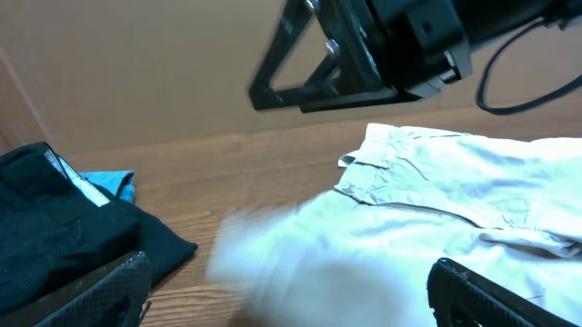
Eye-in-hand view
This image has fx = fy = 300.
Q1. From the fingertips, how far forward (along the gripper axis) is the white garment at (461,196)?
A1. Around 22.4 cm forward.

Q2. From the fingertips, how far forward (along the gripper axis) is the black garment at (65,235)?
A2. Around 14.1 cm forward.

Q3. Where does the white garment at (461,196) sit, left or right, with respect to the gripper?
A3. Right!

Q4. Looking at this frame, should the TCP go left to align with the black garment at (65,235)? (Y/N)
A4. Y

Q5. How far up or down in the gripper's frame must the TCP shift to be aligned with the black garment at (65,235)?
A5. You'd move 10.4 cm down.

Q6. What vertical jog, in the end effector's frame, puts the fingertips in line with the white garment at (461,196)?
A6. The gripper should go 11.4 cm down.

